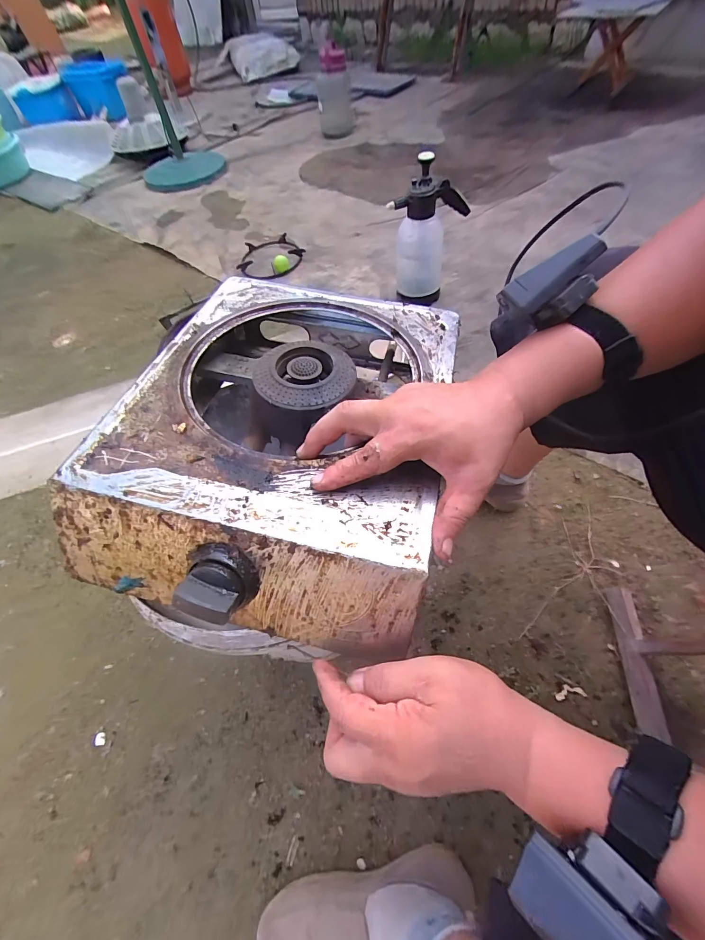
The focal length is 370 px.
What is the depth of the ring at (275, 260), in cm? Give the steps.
Edges: (236, 266), (305, 250)
Real size ≈ 25.8 cm
Apparent size = √((305 - 236)² + (266 - 250)²) = 71 px
Distance = focal length · real size / apparent size = 370 · 25.8 / 71 = 134.5 cm
